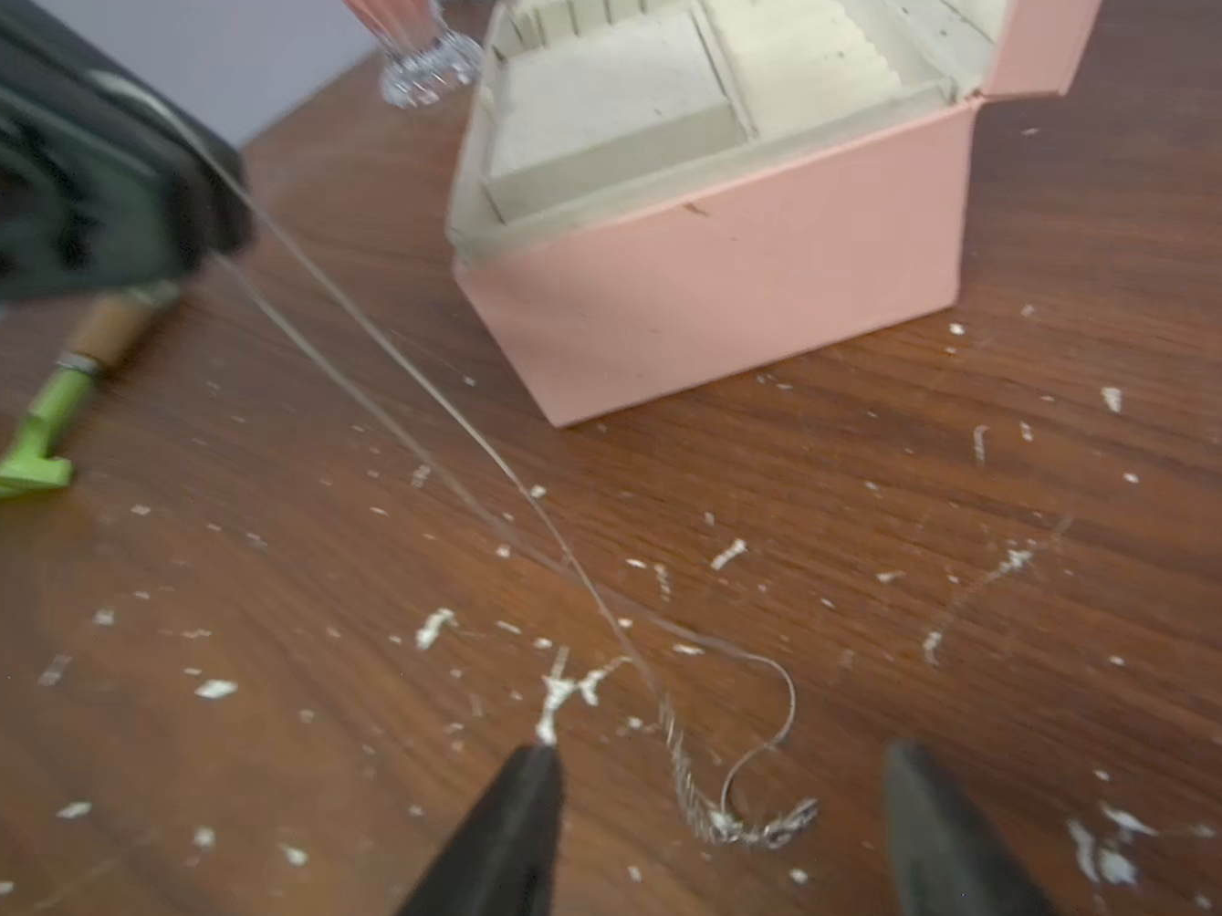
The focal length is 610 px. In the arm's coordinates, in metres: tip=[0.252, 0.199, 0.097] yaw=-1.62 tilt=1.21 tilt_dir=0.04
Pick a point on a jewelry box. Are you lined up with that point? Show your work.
Jewelry box: pixel (709, 190)
Spot straight below the gripper: (781, 859)
Gap right in the picture ≈ 0.001 m
Gap up in the picture ≈ 0.161 m
Picture right, in the arm's axes = (cos(yaw), sin(yaw)) = (cos(-1.62), sin(-1.62)) = (-0.049, -0.999)
Picture up, in the arm's axes = (-sin(yaw), cos(yaw)) = (0.999, -0.049)
Move = gap right * picture right + gap up * picture up = 0.001 * (-0.049, -0.999) + 0.161 * (0.999, -0.049) = (0.161, -0.009) m
Target = tip + move = (0.252, 0.199) + (0.161, -0.009) = (0.413, 0.190) m
Length of the move = sqrt(0.161^2 + (-0.009)^2) = 0.161 m
Lined up (within 0.02 m)? 0.161 >= 0.02, so no
